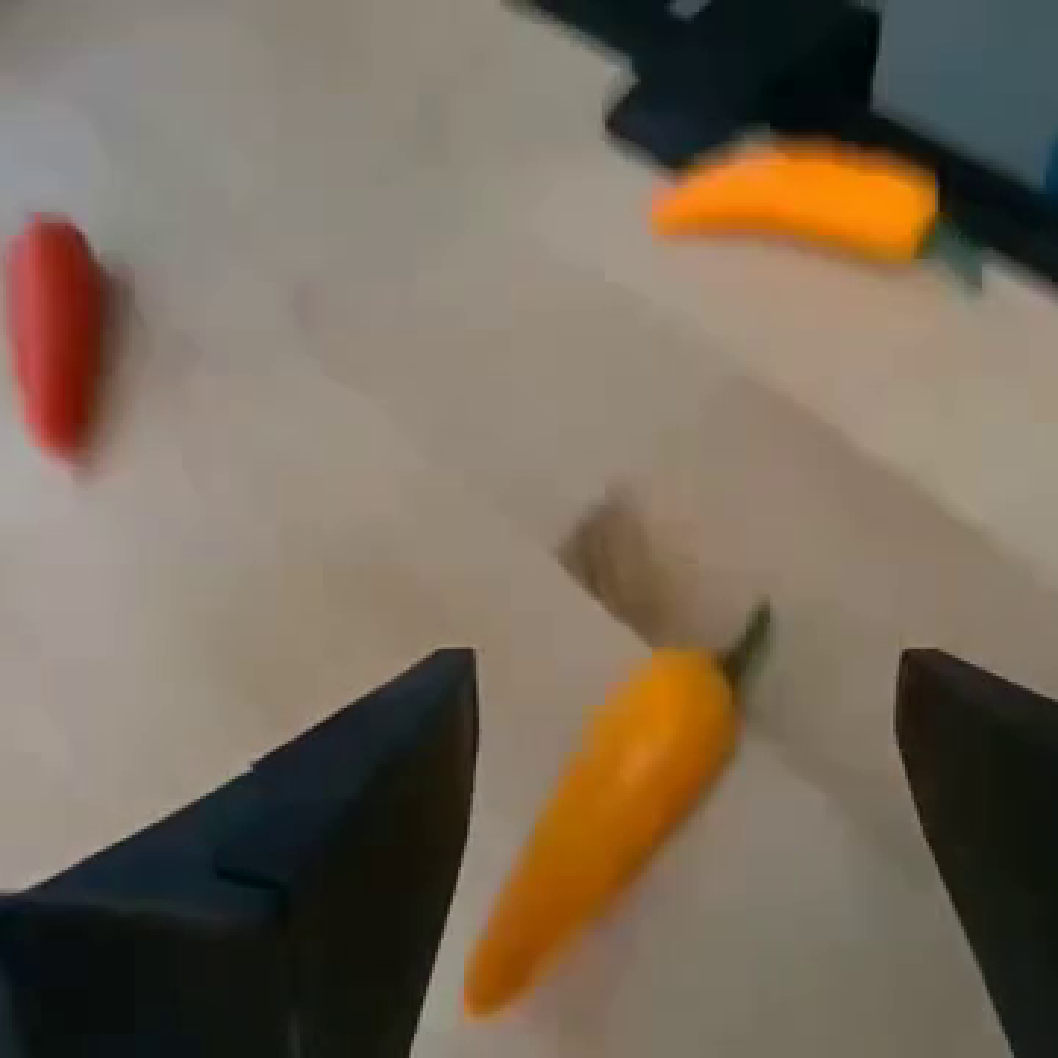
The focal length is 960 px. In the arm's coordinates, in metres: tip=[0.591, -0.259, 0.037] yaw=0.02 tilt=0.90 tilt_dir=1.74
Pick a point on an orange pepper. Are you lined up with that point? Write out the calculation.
Orange pepper: pixel (603, 792)
Where the gripper would land if it went straight down: (716, 757)
Offset right in the picture ≈ -0.015 m
Offset up in the picture ≈ -0.005 m
Picture right, in the arm's axes = (cos(yaw), sin(yaw)) = (cos(0.02), sin(0.02)) = (1.000, 0.020)
Picture up, in the arm's axes = (-sin(yaw), cos(yaw)) = (-0.020, 1.000)
Move = offset right * picture right + offset up * picture up = -0.015 * (1.000, 0.020) + (-0.005) * (-0.020, 1.000) = (-0.015, -0.005) m
New position = tip + move = (0.591, -0.259) + (-0.015, -0.005) = (0.576, -0.264) m
Length of the move = sqrt((-0.015)^2 + (-0.005)^2) = 0.016 m
Lined up (within 0.02 m)? 0.016 < 0.02, so yes
